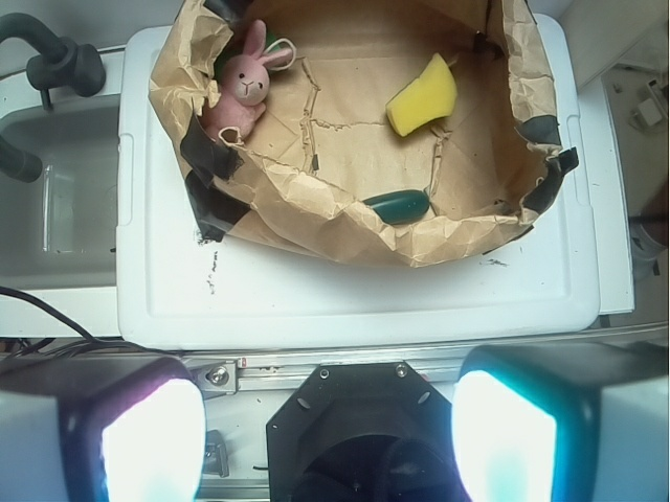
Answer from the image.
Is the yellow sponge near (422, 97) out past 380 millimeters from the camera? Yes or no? no
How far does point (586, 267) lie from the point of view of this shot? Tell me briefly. Looks like 287 millimeters.
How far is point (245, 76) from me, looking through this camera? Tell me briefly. Maybe 265 millimeters.
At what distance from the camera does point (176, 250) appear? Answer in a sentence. It's about 290 millimeters away.
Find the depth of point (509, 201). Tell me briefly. 275 millimeters.
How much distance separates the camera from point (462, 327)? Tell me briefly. About 282 millimeters from the camera.
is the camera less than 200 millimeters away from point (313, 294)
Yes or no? no
